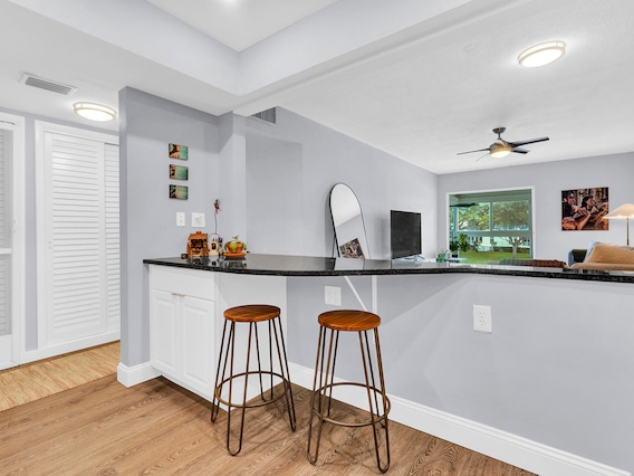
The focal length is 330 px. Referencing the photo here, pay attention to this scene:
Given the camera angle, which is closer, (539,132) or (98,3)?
(98,3)

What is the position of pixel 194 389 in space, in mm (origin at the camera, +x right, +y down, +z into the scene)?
(-806, 995, 2186)

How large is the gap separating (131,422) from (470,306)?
2082mm

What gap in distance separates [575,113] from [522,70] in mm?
1591

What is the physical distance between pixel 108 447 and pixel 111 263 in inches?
87.3

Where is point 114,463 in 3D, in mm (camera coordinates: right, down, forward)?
(-1010, 1120, 1647)

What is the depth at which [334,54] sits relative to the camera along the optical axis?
2.11 meters

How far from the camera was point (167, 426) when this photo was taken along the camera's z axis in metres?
1.97

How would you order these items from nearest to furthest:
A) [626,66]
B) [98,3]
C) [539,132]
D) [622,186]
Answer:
[98,3], [626,66], [539,132], [622,186]

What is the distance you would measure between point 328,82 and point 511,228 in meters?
6.30

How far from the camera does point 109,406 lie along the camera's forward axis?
220cm

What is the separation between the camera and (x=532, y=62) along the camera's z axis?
264 cm

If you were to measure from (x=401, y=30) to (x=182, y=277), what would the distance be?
2.00 m

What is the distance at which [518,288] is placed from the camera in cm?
163

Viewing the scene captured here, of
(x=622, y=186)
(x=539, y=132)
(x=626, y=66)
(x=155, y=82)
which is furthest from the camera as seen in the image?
(x=622, y=186)

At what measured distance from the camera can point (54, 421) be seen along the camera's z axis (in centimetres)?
202

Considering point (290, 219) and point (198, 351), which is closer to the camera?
point (198, 351)

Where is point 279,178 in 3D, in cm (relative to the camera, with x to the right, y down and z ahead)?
(-45, -72, 400)

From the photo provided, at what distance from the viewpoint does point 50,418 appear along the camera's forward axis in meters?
2.06

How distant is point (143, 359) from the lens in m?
2.59

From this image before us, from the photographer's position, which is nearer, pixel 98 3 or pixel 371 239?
pixel 98 3

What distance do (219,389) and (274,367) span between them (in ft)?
1.82

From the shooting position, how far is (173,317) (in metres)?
2.33
